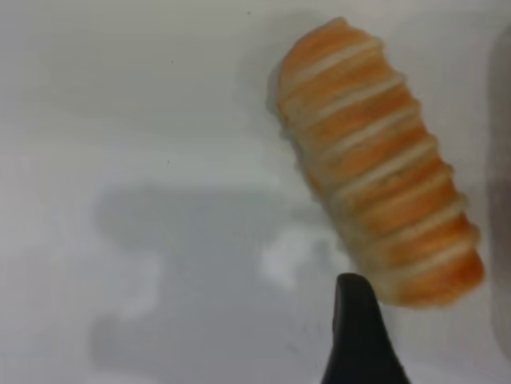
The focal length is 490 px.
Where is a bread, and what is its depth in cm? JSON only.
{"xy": [378, 159], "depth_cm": 22.5}
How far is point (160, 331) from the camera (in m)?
0.24
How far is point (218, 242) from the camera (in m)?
0.25
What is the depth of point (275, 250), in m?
0.25
